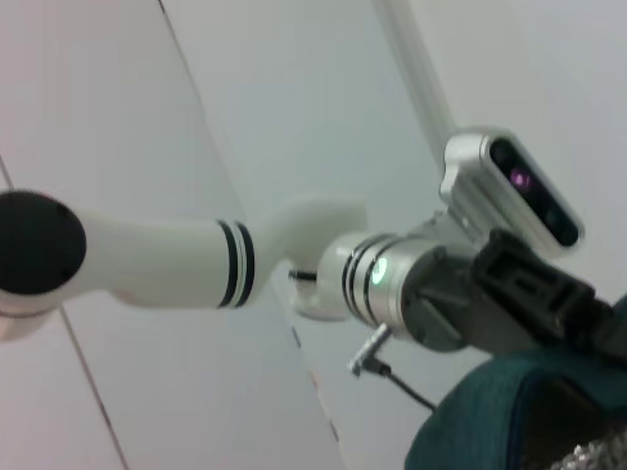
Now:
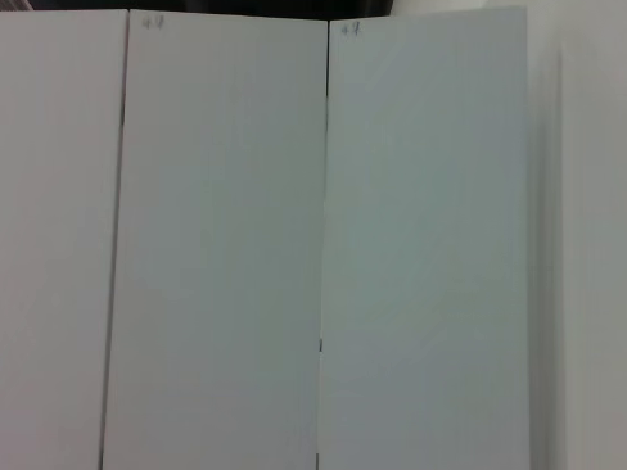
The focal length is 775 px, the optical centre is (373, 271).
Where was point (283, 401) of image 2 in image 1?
hidden
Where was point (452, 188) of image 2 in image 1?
[311, 40]
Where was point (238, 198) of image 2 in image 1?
[119, 128]
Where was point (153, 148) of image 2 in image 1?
[17, 113]
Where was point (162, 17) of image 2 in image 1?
out of view
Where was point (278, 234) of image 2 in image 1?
[172, 146]
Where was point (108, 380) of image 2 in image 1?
[77, 338]
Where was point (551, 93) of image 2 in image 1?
out of view
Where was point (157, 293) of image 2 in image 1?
hidden
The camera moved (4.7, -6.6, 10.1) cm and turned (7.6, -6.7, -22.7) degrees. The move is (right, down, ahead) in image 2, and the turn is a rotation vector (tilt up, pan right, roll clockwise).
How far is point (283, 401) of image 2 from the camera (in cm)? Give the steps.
In image 1: hidden, so can't triangulate
Estimated depth ≈ 135.6 cm
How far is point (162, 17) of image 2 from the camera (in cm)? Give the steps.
In image 1: out of view, so can't triangulate
Estimated depth ≈ 147.1 cm
